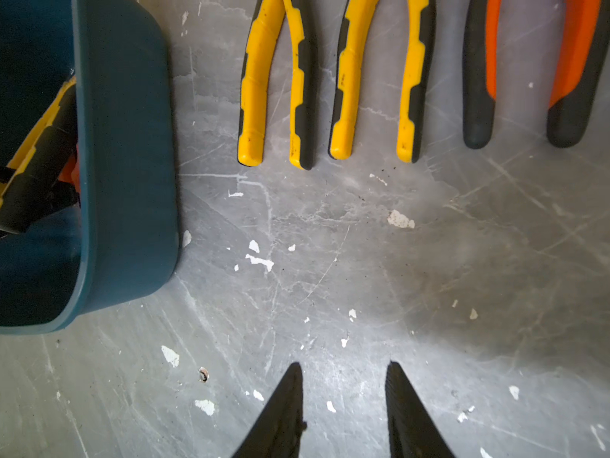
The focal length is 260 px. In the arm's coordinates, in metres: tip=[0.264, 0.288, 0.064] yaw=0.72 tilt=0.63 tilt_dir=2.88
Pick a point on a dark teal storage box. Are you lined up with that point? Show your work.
Dark teal storage box: pixel (93, 258)
Where the gripper would land, going straight down: (376, 331)
Error right in the image: about -0.142 m
Error up in the image: about 0.037 m
Image right, in the arm's axes = (cos(yaw), sin(yaw)) = (cos(0.72), sin(0.72)) = (0.752, 0.659)
Image up, in the arm's axes = (-sin(yaw), cos(yaw)) = (-0.659, 0.752)
Move = error right * image right + error up * image up = -0.142 * (0.752, 0.659) + 0.037 * (-0.659, 0.752) = (-0.131, -0.066) m
Goal = tip + move = (0.264, 0.288) + (-0.131, -0.066) = (0.133, 0.222) m
Length of the move = sqrt((-0.131)^2 + (-0.066)^2) = 0.147 m
Lined up (within 0.02 m)? 0.147 >= 0.02, so no
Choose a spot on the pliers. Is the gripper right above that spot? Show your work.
Pliers: pixel (583, 62)
Where the gripper would land, going straight down: (376, 331)
Error right in the image: about 0.089 m
Error up in the image: about 0.115 m
Image right, in the arm's axes = (cos(yaw), sin(yaw)) = (cos(0.72), sin(0.72)) = (0.752, 0.659)
Image up, in the arm's axes = (-sin(yaw), cos(yaw)) = (-0.659, 0.752)
Move = error right * image right + error up * image up = 0.089 * (0.752, 0.659) + 0.115 * (-0.659, 0.752) = (-0.009, 0.145) m
Goal = tip + move = (0.264, 0.288) + (-0.009, 0.145) = (0.255, 0.433) m
Length of the move = sqrt((-0.009)^2 + 0.145^2) = 0.145 m
Lined up (within 0.02 m)? 0.145 >= 0.02, so no
